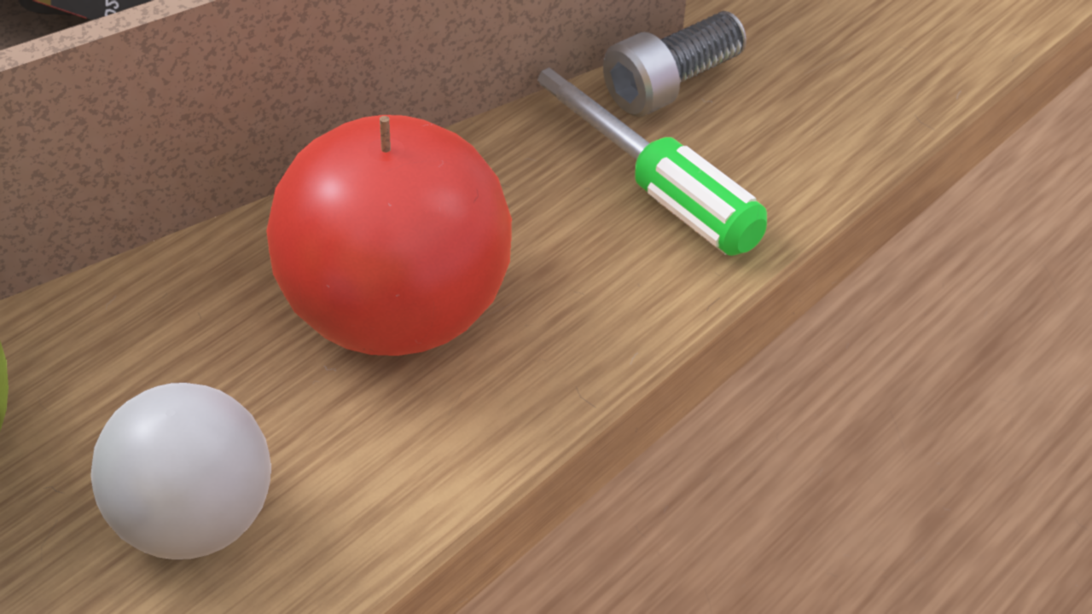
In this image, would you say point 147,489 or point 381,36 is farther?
point 381,36

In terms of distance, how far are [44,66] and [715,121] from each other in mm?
214

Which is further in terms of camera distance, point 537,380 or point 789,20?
point 789,20

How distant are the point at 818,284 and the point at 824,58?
9.3cm

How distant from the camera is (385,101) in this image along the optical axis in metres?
0.514

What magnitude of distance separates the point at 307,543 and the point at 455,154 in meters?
0.108

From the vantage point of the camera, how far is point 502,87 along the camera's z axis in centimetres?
54.0

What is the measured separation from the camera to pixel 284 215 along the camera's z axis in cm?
43.6

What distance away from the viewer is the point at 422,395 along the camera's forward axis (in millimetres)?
456

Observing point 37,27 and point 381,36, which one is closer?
point 381,36

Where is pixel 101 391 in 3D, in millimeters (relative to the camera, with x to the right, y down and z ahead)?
(-121, 23, 454)

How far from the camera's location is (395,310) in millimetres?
430

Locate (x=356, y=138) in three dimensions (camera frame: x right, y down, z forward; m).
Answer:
(-0.050, -0.044, 0.438)

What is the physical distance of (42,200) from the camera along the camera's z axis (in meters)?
0.463

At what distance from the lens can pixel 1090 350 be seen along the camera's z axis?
53.01 inches

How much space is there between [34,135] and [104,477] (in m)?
0.108

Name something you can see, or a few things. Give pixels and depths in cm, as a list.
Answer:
- screwdriver (676, 176): 49.7 cm

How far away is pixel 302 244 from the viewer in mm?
430
